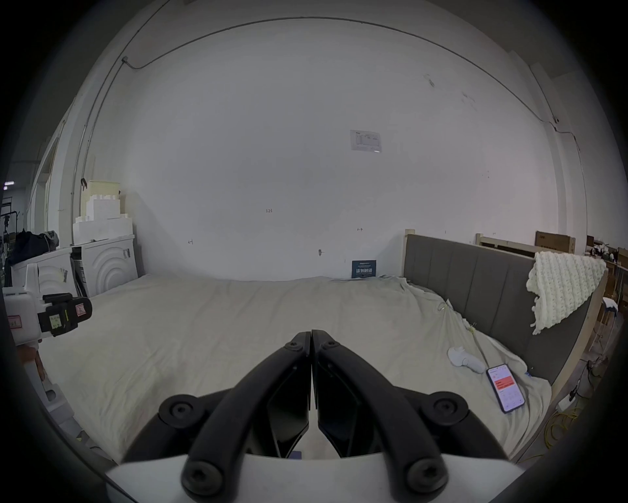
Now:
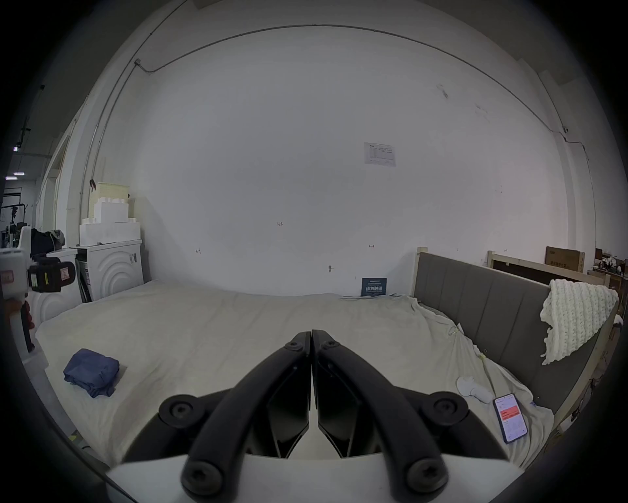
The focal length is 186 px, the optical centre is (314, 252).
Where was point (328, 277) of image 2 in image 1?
[318, 261]
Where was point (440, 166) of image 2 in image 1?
[425, 151]
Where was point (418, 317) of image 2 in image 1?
[407, 295]
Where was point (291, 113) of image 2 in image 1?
[278, 103]
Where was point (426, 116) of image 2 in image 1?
[412, 104]
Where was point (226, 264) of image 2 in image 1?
[219, 253]
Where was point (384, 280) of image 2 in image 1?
[373, 262]
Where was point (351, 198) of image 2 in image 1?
[338, 183]
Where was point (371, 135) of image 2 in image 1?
[357, 122]
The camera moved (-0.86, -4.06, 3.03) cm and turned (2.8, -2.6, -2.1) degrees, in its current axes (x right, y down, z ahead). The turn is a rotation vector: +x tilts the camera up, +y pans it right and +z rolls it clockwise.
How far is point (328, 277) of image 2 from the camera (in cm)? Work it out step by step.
Match in image 1: (318, 261)
Lens distortion: small
Corrected for the turn = (318, 261) rotated by (-2.8, 2.6, 2.1) degrees = (326, 270)
Shift in y = 270 − 277 = -7 px, too small to triangulate
Estimated depth ≈ 122.5 cm
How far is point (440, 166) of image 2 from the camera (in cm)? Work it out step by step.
Match in image 1: (425, 151)
Lens distortion: too large to triangulate
Estimated depth ≈ 110.3 cm
